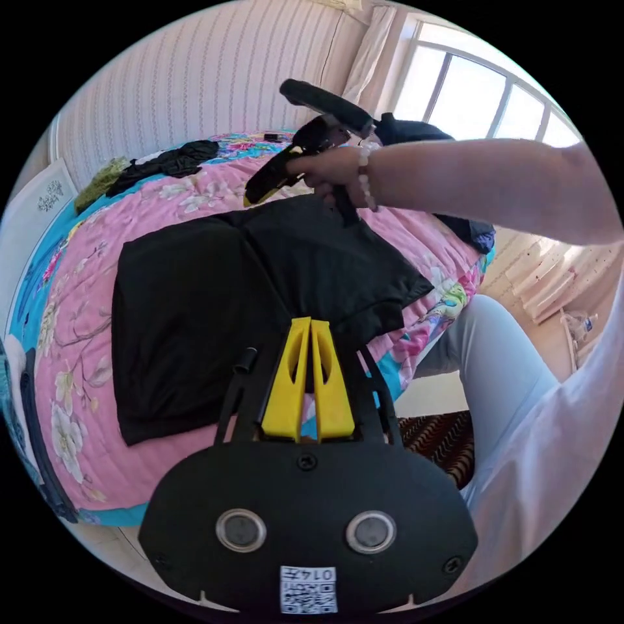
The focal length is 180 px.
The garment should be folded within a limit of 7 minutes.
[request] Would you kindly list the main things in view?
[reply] Bed, floral bedspread, black garment, grippers, person's arm, bracelet, window, curtains
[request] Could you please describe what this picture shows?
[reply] A person holding a black and yellow gripper tool reaches over a bed where a black garment is laid out on a pink floral cover, seen from a second gripper in a bright room.
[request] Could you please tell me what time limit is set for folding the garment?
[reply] 7 minutes
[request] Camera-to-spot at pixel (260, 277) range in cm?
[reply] 23.1 centimetres
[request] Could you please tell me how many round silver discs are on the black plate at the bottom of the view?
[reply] There are two round silver discs.
